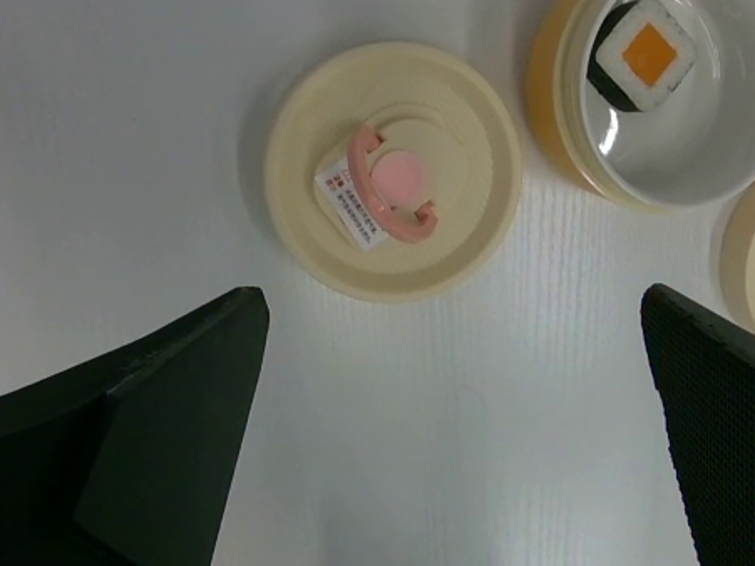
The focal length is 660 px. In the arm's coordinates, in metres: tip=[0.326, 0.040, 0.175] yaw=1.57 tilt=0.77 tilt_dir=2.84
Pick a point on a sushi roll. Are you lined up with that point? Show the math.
Sushi roll: pixel (642, 51)
Going straight down, the gripper lands at: (362, 218)
Error right in the image ≈ 0.123 m
Error up in the image ≈ 0.072 m
Image right, in the arm's axes = (cos(yaw), sin(yaw)) = (cos(1.57), sin(1.57)) = (0.001, 1.000)
Image up, in the arm's axes = (-sin(yaw), cos(yaw)) = (-1.000, 0.001)
Move = error right * image right + error up * image up = 0.123 * (0.001, 1.000) + 0.072 * (-1.000, 0.001) = (-0.072, 0.123) m
Target = tip + move = (0.326, 0.040) + (-0.072, 0.123) = (0.254, 0.163) m
Length of the move = sqrt((-0.072)^2 + 0.123^2) = 0.143 m
Lined up (within 0.02 m)? 0.143 >= 0.02, so no
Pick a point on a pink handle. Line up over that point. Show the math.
Pink handle: pixel (365, 141)
Going straight down, the gripper lands at: (362, 218)
Error right in the image ≈ 0.002 m
Error up in the image ≈ 0.033 m
Image right, in the arm's axes = (cos(yaw), sin(yaw)) = (cos(1.57), sin(1.57)) = (0.001, 1.000)
Image up, in the arm's axes = (-sin(yaw), cos(yaw)) = (-1.000, 0.001)
Move = error right * image right + error up * image up = 0.002 * (0.001, 1.000) + 0.033 * (-1.000, 0.001) = (-0.033, 0.002) m
Target = tip + move = (0.326, 0.040) + (-0.033, 0.002) = (0.293, 0.042) m
Length of the move = sqrt((-0.033)^2 + 0.002^2) = 0.033 m
Lined up already (within 0.02 m)? 0.033 >= 0.02, so no
